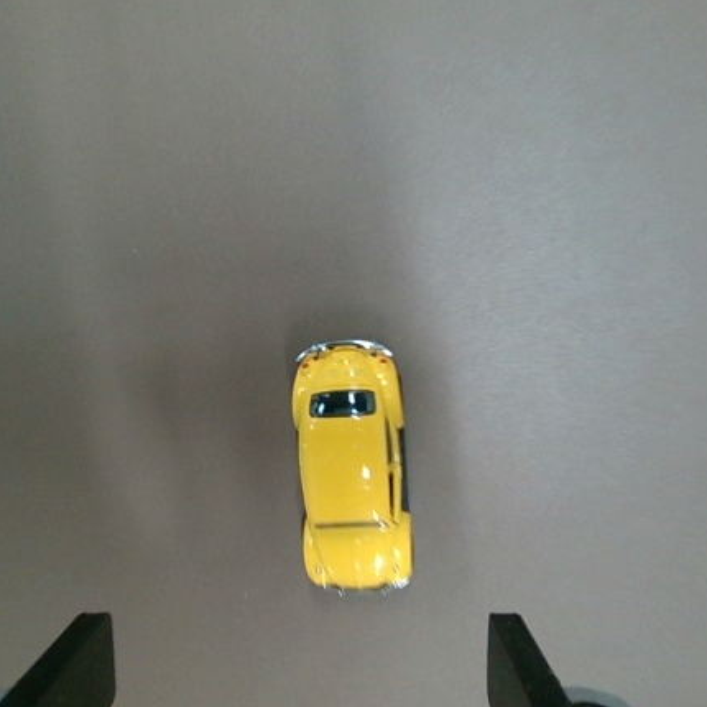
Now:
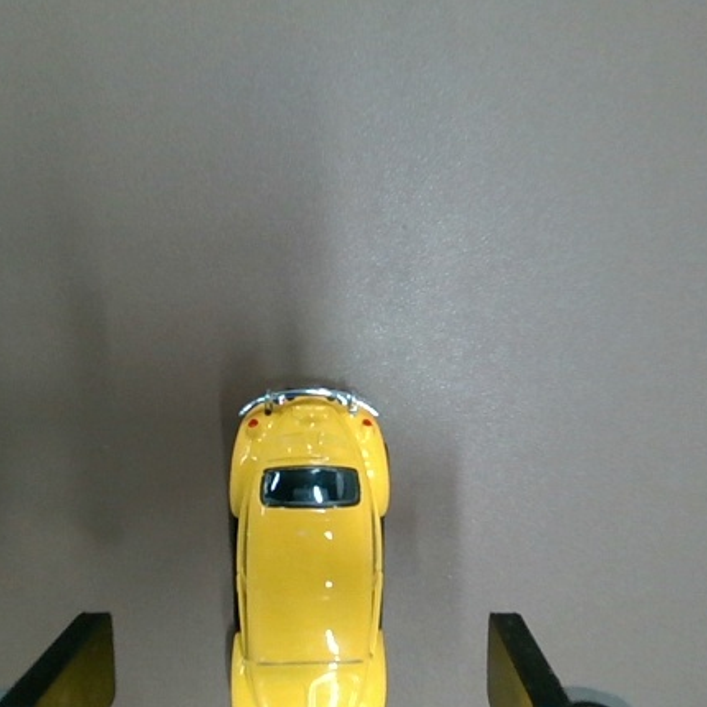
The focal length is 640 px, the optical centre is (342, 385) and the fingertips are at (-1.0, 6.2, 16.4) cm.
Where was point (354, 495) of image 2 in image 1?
[372, 409]
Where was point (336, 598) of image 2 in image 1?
[364, 479]
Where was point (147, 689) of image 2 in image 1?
[250, 559]
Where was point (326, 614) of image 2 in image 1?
[358, 490]
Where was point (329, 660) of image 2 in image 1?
[363, 522]
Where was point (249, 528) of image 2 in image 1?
[304, 436]
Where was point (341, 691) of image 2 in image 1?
[376, 549]
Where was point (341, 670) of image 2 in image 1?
[374, 533]
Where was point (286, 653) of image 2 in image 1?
[333, 517]
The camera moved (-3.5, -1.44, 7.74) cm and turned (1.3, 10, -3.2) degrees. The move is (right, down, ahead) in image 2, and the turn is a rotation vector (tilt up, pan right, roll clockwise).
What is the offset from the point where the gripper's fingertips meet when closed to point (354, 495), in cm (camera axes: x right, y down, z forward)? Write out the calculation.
Same point in image 1: (372, 409)
Lens distortion: small
Corrected for the turn = (372, 409) rotated by (-1.3, -10, 3.2) degrees = (258, 422)
Shift in x = 258 - 354 = -96 px
Pixels from centre = 258 - 342 = -84 px
Depth = (focal length * move right - pixels from centre * move ahead) / shift = (640 * (-3.5) - (-84) * 7.74) / (-96) = (-2240 - (-650.16)) / (-96) = -1589.84 / (-96) = 16.6 cm
Right of the camera = (x - centre x) * depth / focal length = (354 - 342) * 16.6 / 640 = 0.3 cm
Down from the camera = (y - centre y) * depth / focal length = (495 - 385) * 16.6 / 640 = 2.9 cm
From the fingertips = (right, down, depth) - fingertips = (0.3, 2.9, 16.6) - (-1.0, 6.2, 16.4) = (1.3, -3.3, 0.2) cm
Between the fingers? no
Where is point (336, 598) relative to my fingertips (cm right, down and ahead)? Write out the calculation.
Same point in image 1: (364, 479)
Lens distortion: small
Corrected for the turn = (364, 479) rotated by (-1.3, -10, 3.2) degrees = (246, 493)
Shift in y = 493 - 598 = -105 px
Pixels from centre = 493 - 385 = 108 px
Depth = (focal length * move down - pixels from centre * move ahead) / shift = (640 * (-1.44) - 108 * 7.74) / (-105) = (-921.6 - 835.92) / (-105) = -1757.52 / (-105) = 16.7 cm
Right of the camera = (x - centre x) * depth / focal length = (336 - 342) * 16.7 / 640 = -0.2 cm
Down from the camera = (y - centre y) * depth / focal length = (598 - 385) * 16.7 / 640 = 5.6 cm
From the fingertips = (right, down, depth) - fingertips = (-0.2, 5.6, 16.7) - (-1.0, 6.2, 16.4) = (0.8, -0.6, 0.3) cm
Between the fingers? yes
